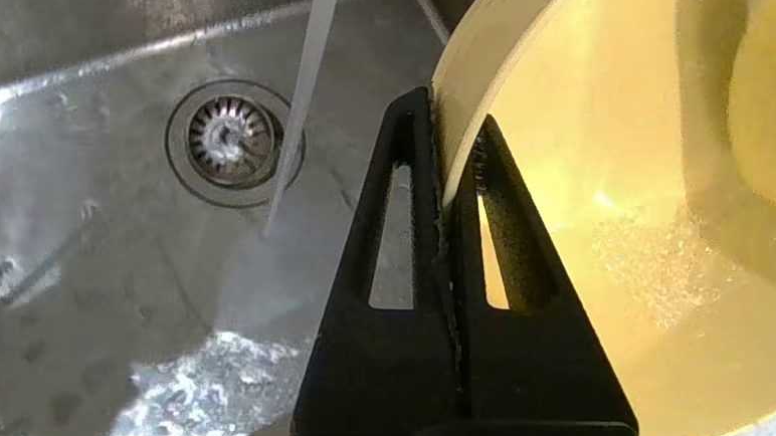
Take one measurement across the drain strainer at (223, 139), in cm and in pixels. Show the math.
Physical span ≈ 11.2 cm
Edges: (213, 203), (234, 80)
Span in the image = √((234 - 213)² + (203 - 80)²) = 125 px
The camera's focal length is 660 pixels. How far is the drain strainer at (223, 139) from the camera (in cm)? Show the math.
Distance from the camera = focal length · physical span / span in the image = 660 · 11.2 / 125 = 59.1 cm
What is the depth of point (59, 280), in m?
0.49
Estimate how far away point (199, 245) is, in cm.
53.3
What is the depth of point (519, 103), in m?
0.17
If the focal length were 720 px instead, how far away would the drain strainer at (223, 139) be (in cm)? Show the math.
Distance from the camera = focal length · physical span / span in the image = 720 · 11.2 / 125 = 64.5 cm
